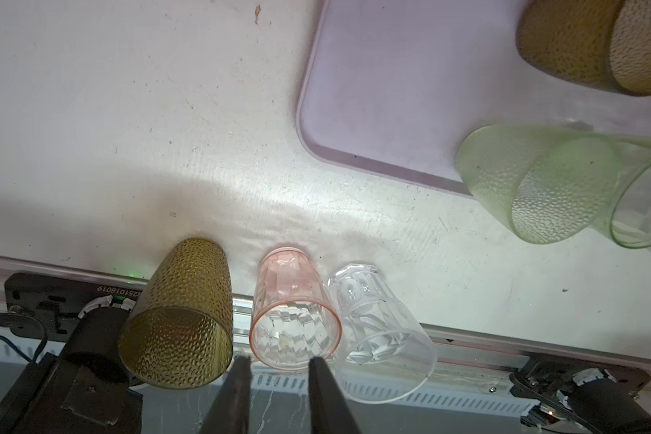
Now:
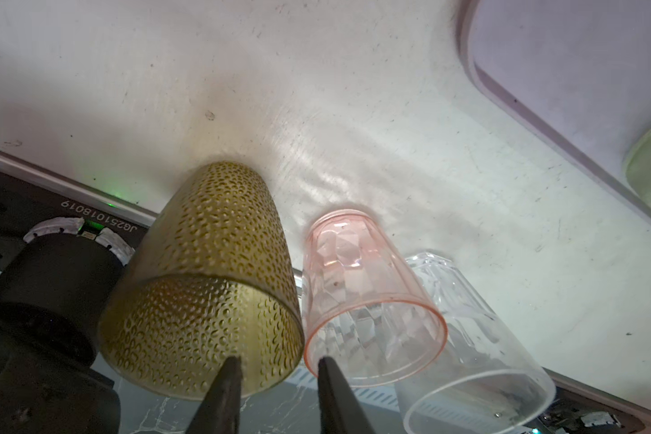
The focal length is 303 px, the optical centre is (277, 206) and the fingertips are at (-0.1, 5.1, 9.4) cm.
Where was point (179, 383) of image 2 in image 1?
[175, 381]
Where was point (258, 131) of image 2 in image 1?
[205, 215]
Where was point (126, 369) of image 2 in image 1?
[141, 375]
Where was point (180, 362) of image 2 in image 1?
[173, 369]
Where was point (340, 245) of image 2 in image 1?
[268, 272]
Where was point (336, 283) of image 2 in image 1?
[264, 298]
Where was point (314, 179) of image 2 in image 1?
[251, 234]
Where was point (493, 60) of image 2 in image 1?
[328, 138]
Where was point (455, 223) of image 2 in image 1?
[361, 238]
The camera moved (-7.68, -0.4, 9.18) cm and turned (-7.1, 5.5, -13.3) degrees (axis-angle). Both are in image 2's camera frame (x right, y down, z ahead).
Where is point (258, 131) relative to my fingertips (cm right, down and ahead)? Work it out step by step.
Same point in image 1: (205, 215)
Lens distortion: small
Corrected for the turn = (205, 215) rotated by (7.1, -5.5, 13.3) degrees = (177, 156)
Shift in x = 177 − 258 = -81 px
Pixels from centre = 177 − 277 = -100 px
Depth = (focal length × move right − pixels from centre × move ahead) ÷ shift = (303 × (-7.68) − (-100) × 9.18) ÷ (-81) = (-2327.04 − (-918)) ÷ (-81) = -1409.04 ÷ (-81) = 17.4 cm
Right of the camera ≈ -1.1 cm
Down from the camera ≈ -4.0 cm
Offset = (right, down, depth) − fingertips = (-1.1, -4.0, 17.4) − (-0.1, 5.1, 9.4) = (-1.0, -9.1, 8.0) cm
If I closed now, would that point be between the fingertips? no
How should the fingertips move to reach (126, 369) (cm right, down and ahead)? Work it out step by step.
Same point in image 1: (141, 375)
Lens distortion: small, but non-square pixels can throw off triangulation
Depth ≈ 12.3 cm
Right of the camera ≈ -6.2 cm
Down from the camera ≈ 6.2 cm
Offset = (right, down, depth) − fingertips = (-6.2, 6.2, 12.3) − (-0.1, 5.1, 9.4) = (-6.1, 1.1, 2.9) cm
If I closed now, would that point be between the fingertips? no
